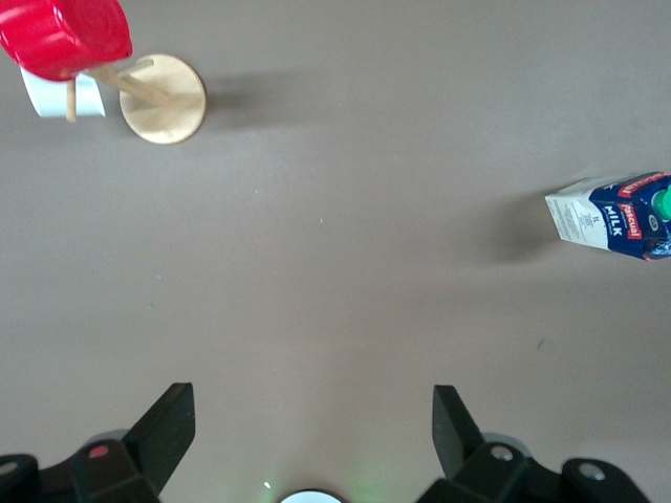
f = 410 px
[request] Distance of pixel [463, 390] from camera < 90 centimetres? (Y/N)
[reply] Y.
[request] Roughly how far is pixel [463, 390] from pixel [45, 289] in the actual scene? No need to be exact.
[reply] They're about 70 centimetres apart.
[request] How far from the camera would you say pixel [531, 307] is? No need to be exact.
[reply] 63 centimetres, roughly.
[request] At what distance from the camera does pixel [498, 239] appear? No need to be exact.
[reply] 62 centimetres from the camera.
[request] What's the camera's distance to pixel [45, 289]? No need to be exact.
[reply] It's roughly 65 centimetres from the lens.
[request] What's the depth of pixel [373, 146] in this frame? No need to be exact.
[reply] Close to 60 centimetres.
